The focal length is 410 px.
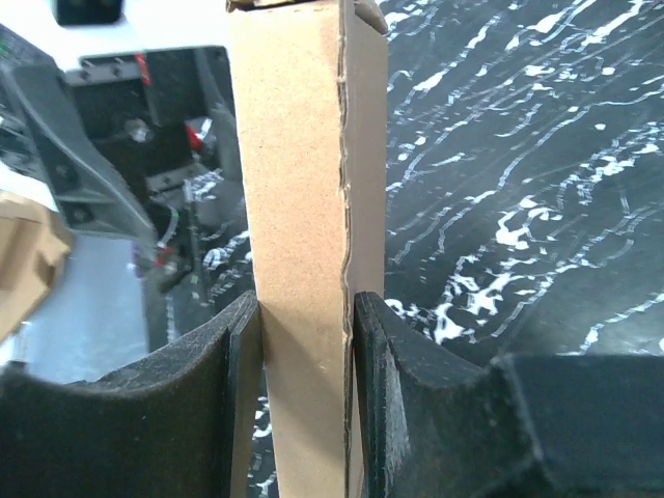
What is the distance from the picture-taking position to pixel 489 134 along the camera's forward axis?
1.145ft

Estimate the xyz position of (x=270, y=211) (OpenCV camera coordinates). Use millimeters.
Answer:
(-17, -12, 114)

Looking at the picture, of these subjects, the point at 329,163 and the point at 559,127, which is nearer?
the point at 329,163

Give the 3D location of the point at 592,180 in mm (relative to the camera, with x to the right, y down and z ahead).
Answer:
(185, -52, 287)

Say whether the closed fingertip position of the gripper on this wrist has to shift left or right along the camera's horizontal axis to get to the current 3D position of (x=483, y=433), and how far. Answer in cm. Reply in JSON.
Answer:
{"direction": "right", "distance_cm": 2.4}

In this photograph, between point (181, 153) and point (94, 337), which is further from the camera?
point (94, 337)

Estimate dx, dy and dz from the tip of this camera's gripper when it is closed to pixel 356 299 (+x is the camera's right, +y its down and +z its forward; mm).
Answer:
(16, -1, -15)

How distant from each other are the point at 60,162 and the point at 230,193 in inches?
12.25

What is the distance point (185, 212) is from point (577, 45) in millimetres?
509

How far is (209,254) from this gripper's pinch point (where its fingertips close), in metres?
0.413

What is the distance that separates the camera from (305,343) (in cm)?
12.8

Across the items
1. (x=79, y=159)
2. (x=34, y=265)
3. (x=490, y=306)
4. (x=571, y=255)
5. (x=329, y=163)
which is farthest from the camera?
(x=34, y=265)

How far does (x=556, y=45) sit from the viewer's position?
340mm

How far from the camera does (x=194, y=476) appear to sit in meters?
0.070

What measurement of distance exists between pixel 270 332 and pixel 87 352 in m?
0.646

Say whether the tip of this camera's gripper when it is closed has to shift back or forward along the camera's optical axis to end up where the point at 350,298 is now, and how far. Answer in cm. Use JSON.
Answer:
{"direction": "back", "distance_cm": 2.6}

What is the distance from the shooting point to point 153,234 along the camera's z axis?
8.92 inches

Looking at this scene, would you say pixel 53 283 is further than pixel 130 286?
Yes

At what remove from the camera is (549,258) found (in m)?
0.286

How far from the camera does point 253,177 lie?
112 millimetres

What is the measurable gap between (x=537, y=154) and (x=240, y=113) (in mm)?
283

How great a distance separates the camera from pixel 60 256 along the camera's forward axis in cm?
80.6

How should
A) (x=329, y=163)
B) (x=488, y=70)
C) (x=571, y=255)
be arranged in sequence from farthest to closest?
(x=488, y=70)
(x=571, y=255)
(x=329, y=163)

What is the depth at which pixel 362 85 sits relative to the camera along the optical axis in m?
0.117

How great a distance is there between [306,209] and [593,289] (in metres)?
0.236

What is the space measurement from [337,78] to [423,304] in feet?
0.845

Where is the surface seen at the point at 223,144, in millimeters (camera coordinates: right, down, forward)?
(-83, -83, 311)
